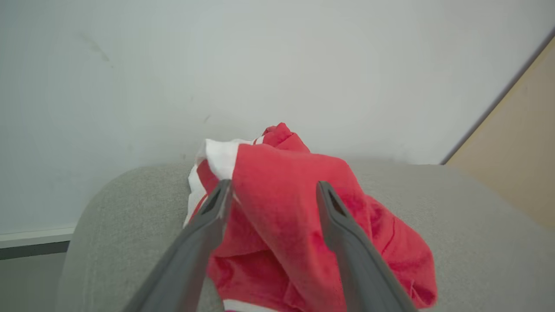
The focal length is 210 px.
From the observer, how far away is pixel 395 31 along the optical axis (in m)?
0.410

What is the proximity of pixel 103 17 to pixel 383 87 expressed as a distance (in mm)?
540

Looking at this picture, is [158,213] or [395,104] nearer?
[158,213]

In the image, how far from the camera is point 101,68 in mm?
276

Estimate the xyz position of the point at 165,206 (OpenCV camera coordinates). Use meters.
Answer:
(-0.103, 0.031, 0.196)

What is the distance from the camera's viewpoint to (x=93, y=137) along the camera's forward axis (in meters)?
0.332

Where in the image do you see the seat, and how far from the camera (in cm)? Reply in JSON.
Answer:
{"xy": [433, 204], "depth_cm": 33.9}

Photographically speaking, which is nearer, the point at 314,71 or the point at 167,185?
the point at 167,185

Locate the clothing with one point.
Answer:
(277, 216)

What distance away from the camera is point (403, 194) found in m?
0.338

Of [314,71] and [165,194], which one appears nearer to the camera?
[165,194]

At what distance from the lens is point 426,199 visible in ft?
1.150

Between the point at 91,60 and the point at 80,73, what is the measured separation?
0.084 feet

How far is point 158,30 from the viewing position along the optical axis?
0.274 meters

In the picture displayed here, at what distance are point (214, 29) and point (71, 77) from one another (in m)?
0.205

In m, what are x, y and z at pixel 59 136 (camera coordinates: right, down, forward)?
(-0.335, -0.056, 0.310)

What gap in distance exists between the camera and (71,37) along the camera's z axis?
0.242 m

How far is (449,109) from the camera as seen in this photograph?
678mm

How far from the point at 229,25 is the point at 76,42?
0.647ft
